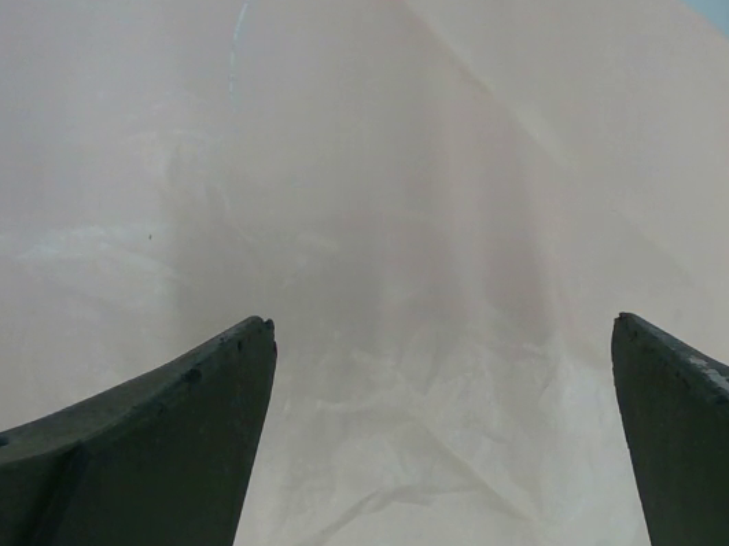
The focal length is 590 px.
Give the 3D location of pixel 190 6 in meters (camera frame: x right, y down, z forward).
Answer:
(-0.068, -0.106, 0.242)

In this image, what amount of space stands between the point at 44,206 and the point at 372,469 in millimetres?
152

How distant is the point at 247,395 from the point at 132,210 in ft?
0.395

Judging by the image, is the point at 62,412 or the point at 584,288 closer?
the point at 62,412

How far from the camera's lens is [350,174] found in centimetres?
25.0

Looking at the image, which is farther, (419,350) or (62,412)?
(419,350)

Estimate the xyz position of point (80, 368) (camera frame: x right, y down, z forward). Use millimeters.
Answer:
(-95, 32, 216)

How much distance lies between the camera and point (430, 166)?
0.851ft

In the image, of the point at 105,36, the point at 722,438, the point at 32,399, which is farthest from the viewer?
the point at 105,36

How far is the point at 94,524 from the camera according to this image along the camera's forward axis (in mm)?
79

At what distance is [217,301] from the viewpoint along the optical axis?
0.230m

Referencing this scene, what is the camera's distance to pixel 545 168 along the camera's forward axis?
0.274m

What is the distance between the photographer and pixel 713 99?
0.305 meters

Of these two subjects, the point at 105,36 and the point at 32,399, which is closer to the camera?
the point at 32,399

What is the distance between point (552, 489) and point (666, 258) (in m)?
0.129

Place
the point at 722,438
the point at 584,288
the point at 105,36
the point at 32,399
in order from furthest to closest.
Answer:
1. the point at 584,288
2. the point at 105,36
3. the point at 32,399
4. the point at 722,438

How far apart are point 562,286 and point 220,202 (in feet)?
0.503

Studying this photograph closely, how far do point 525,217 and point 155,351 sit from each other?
0.535ft

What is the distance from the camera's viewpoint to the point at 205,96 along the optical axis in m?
0.239

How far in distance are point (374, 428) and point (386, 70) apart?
6.01 inches

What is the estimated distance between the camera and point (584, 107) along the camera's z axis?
0.935 feet

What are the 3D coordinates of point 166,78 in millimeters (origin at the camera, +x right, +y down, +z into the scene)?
(-74, -74, 236)

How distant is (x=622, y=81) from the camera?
29.3cm
